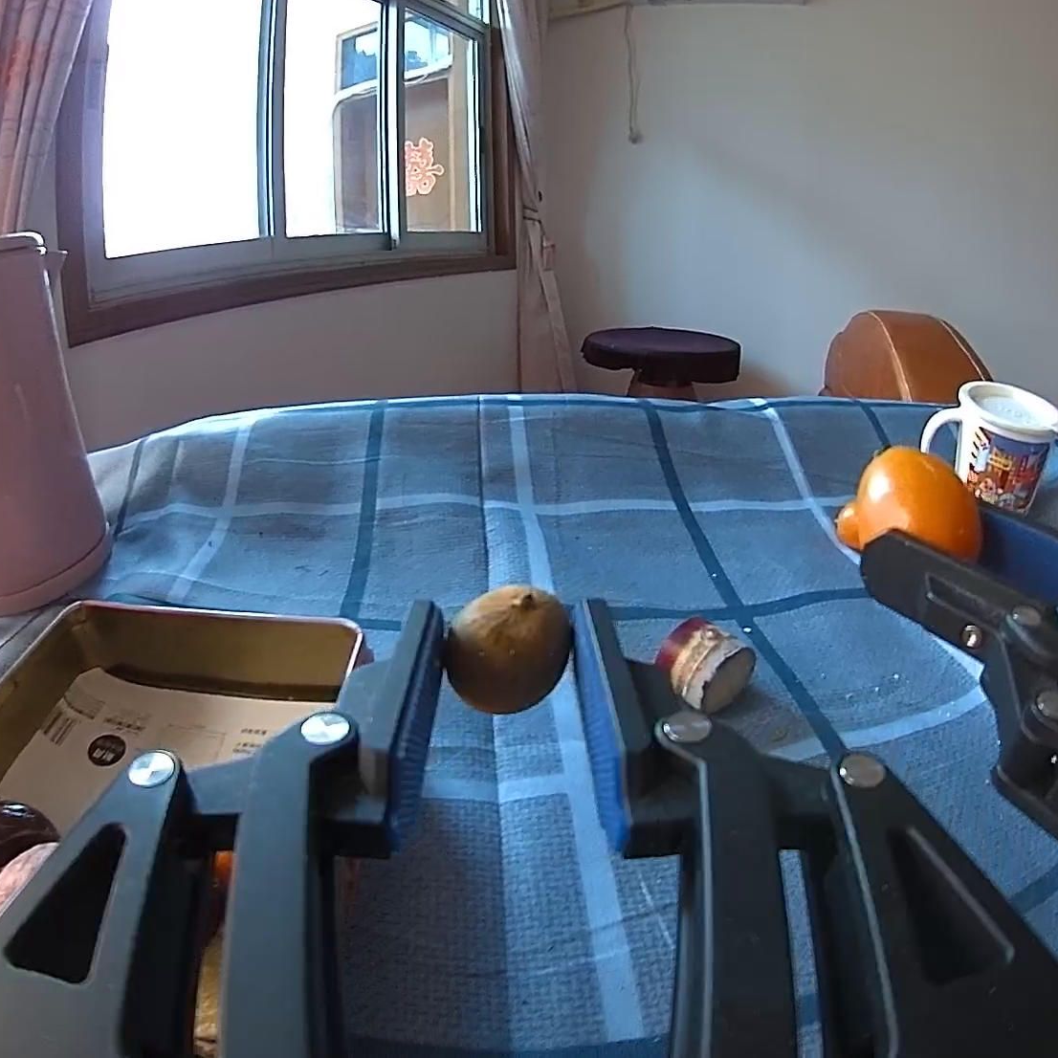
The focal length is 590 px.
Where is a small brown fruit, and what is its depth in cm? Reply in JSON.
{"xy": [510, 641], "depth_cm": 11.1}
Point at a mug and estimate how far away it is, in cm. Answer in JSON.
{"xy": [1009, 442], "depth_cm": 30.8}
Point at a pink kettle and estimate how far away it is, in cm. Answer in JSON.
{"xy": [10, 516], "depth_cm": 26.1}
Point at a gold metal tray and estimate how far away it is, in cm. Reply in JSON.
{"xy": [186, 650], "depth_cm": 21.8}
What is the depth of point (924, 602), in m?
0.102
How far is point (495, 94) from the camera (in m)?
2.021
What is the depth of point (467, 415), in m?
0.427
